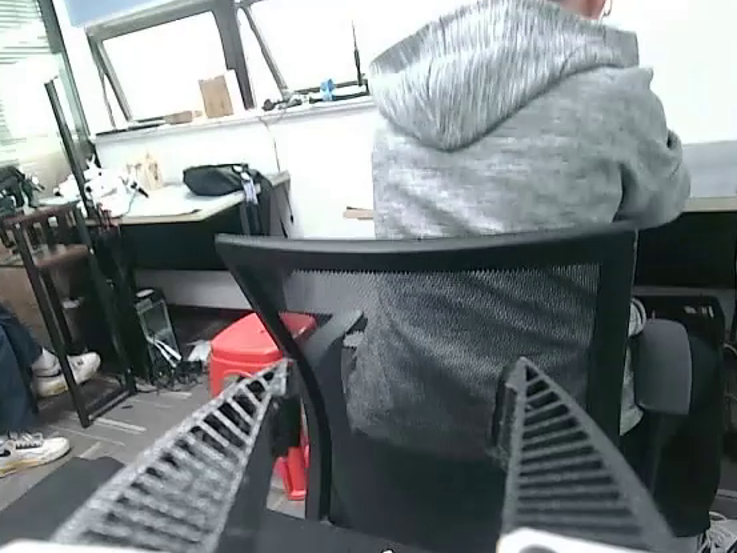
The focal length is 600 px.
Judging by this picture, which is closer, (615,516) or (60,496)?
(615,516)

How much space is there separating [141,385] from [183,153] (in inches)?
39.17

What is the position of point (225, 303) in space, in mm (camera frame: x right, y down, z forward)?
(-639, 120, 2683)

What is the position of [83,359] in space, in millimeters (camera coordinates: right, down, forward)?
(-1111, 322, 2321)

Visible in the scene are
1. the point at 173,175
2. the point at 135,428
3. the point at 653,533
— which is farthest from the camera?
the point at 173,175

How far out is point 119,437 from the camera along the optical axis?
2044 millimetres

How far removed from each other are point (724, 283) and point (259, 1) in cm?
181.3

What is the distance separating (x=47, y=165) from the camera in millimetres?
2659

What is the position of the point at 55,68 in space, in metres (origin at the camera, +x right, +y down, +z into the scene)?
(-1.432, -0.952, 2.705)

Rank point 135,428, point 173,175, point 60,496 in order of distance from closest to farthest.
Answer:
point 60,496
point 135,428
point 173,175

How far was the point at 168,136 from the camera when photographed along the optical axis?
2579mm

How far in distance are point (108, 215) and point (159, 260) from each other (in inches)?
23.53

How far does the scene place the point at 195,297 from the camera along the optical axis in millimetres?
2731

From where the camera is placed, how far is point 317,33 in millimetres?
2238

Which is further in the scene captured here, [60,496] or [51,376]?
[51,376]

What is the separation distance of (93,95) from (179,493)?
2.971 metres

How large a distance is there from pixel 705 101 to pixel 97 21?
2288mm

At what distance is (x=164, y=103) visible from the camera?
2.611 meters

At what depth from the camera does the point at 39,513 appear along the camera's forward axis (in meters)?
0.621

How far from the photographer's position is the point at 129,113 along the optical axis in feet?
8.832

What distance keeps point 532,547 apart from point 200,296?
108.46 inches

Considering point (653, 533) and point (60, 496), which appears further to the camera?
point (60, 496)

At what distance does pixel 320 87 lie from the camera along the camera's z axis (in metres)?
2.288
